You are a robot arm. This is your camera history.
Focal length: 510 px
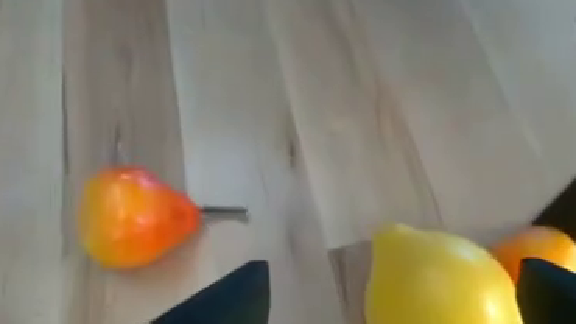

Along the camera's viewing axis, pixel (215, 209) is 19 cm out.
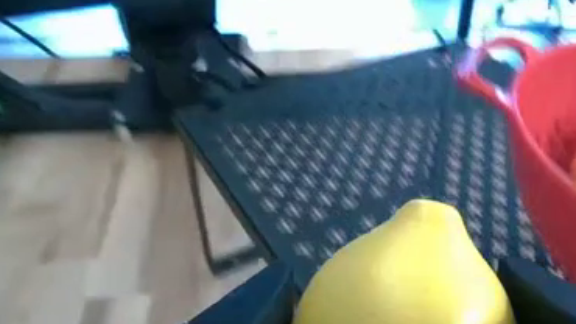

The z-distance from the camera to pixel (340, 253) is 9 cm.
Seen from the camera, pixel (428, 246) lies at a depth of 9 cm.
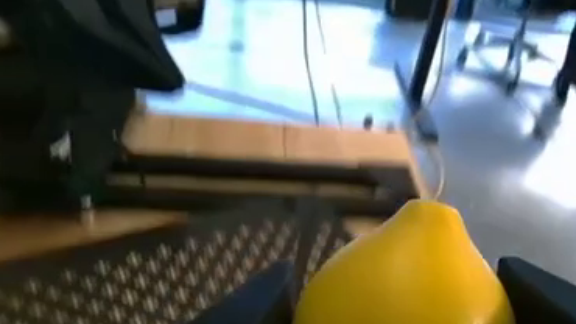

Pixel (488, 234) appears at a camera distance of 181 cm.
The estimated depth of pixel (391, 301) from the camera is 8 cm.
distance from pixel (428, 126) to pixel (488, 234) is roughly 71 cm
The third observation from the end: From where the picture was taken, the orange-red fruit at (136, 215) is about 16 cm away.
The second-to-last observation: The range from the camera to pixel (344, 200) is 23 cm.
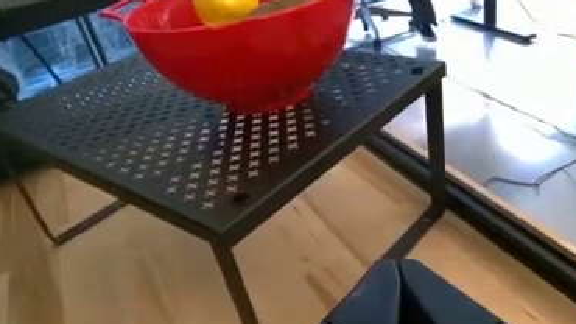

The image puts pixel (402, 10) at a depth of 364 cm.
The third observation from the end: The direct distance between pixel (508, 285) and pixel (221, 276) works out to 31 cm.
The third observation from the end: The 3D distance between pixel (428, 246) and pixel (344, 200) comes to 15 cm.
